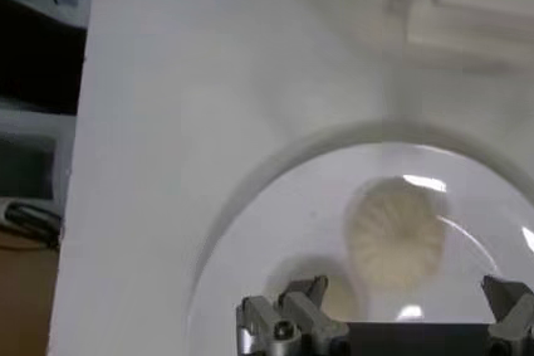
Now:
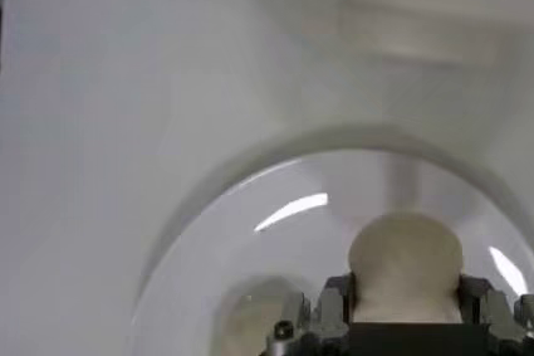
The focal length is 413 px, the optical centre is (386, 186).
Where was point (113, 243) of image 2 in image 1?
[172, 227]
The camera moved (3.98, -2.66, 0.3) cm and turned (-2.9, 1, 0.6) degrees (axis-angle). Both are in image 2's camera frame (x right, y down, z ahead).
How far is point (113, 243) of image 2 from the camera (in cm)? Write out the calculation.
Same point in image 1: (172, 227)
Lens distortion: small
Without the rotation = (172, 227) rotated by (2.9, -1, -0.6) degrees = (164, 209)
Disparity in x = 164 - 113 = 51 px
Pixels from centre = 164 - 386 = -222 px
Depth = (focal length × move right - pixels from centre × move ahead) / disparity = (413 × 3.98 - (-222) × 0.3) / 51 = (1643.74 - (-66.6)) / 51 = 1710.34 / 51 = 33.5 cm
